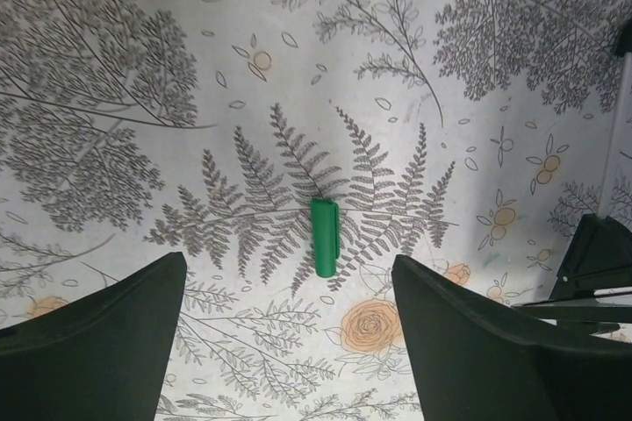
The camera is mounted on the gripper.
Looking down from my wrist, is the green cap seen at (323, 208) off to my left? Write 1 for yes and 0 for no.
0

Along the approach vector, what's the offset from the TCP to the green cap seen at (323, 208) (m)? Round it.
0.04 m in the pointing direction.

